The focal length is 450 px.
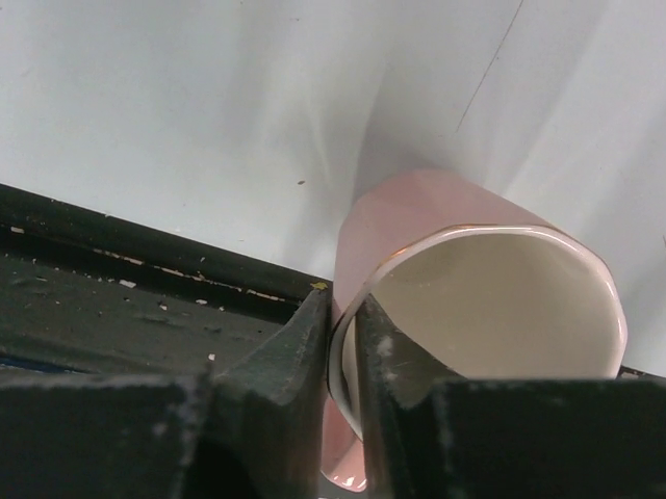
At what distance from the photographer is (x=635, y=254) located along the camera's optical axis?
0.813 ft

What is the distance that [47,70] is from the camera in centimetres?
18.4

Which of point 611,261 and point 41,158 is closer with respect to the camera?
point 41,158

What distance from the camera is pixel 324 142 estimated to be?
0.207 metres

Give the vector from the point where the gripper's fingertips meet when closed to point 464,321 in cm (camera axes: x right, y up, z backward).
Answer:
(5.5, -1.4, -4.5)

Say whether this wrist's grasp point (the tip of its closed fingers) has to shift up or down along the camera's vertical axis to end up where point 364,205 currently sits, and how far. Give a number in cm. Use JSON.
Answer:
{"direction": "up", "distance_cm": 3.9}

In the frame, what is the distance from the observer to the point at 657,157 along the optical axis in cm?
22.7

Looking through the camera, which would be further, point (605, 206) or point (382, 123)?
point (605, 206)

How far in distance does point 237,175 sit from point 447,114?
10.2 cm

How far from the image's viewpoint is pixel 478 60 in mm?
200

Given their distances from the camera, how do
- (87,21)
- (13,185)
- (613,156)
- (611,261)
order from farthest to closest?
(611,261)
(613,156)
(13,185)
(87,21)

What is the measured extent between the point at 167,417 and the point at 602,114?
0.245 m

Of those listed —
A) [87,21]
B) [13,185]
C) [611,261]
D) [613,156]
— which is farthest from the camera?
[611,261]

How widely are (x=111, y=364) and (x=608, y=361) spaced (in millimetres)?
227

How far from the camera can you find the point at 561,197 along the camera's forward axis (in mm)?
230

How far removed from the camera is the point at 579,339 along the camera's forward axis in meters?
0.151

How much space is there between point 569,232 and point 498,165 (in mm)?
59

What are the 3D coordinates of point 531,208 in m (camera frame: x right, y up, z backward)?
(0.103, 0.021, -0.230)

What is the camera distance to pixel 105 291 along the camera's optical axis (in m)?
0.222

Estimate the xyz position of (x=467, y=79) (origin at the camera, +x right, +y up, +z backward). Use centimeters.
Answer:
(6.1, 7.8, -20.2)

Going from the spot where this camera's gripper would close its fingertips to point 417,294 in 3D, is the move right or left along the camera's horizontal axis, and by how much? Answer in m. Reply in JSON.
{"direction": "right", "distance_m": 0.038}

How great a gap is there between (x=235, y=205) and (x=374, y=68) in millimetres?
89

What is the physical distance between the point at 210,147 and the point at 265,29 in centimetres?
5.5

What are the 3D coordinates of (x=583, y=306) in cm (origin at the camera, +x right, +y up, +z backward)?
(8.5, -1.9, -15.0)

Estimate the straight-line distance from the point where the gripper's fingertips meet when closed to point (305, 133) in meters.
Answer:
0.091

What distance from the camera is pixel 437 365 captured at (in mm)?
87
